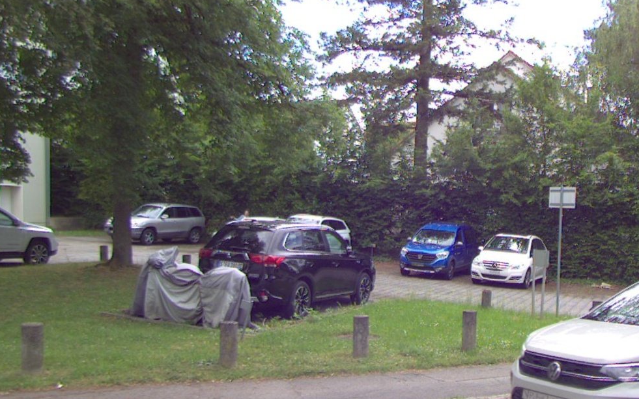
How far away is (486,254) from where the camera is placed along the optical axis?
19.0 meters

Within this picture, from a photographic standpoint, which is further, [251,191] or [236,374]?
[251,191]

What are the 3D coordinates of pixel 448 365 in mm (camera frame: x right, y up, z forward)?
(1660, -2056, 8024)

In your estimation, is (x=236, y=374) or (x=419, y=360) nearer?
(x=236, y=374)

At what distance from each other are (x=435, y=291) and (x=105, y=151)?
8215 millimetres

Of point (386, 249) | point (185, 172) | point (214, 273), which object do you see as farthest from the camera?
point (185, 172)

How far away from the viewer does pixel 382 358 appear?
808 cm

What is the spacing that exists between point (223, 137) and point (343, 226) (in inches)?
448

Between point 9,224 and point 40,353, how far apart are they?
10657 mm

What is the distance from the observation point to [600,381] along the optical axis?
5.08 metres

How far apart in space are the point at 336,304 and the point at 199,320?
10.8ft

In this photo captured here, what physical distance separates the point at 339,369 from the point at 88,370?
8.99 feet

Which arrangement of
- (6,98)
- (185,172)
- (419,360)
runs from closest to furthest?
(419,360)
(6,98)
(185,172)

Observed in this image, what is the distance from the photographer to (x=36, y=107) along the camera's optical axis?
50.7 ft

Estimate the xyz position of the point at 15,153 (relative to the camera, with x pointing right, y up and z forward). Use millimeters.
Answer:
(-6941, 965, 16262)

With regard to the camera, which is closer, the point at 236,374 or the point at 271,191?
the point at 236,374

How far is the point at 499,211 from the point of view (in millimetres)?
23402

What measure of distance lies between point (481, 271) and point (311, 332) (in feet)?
34.7

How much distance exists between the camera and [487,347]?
8.87m

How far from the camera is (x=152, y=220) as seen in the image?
27428mm

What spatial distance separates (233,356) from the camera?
26.1ft

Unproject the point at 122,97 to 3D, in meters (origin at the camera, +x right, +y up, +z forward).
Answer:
(-3.90, 1.94, 13.94)

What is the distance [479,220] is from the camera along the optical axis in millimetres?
23912
